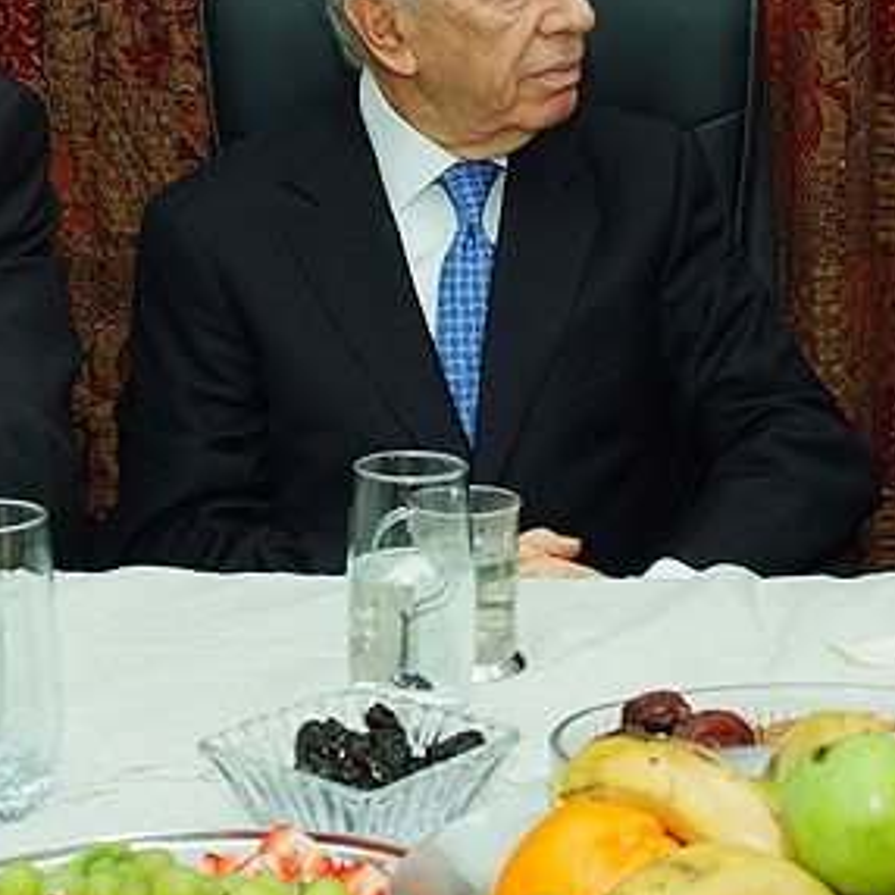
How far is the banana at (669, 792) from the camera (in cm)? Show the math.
Opposite edges: (559, 773), (786, 851)
Physical size ≈ 9.4 cm
Apparent size = √((786 - 559)² + (851 - 773)²) = 240 px
Focal length ≈ 2300 px
Distance = focal length × physical size / apparent size = 2300 × 9.4 / 240 = 90.1 cm
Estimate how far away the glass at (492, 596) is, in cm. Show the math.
Opposite edges: (470, 485), (475, 683)
Physical size ≈ 11.0 cm
Apparent size = √((475 - 470)² + (683 - 485)²) = 198 px
Distance = focal length × physical size / apparent size = 2300 × 11.0 / 198 = 127.8 cm
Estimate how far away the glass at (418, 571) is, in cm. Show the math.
Opposite edges: (410, 450), (410, 690)
Physical size ≈ 12.6 cm
Apparent size = 690 - 450 = 240 px
Distance = focal length × physical size / apparent size = 2300 × 12.6 / 240 = 120.8 cm
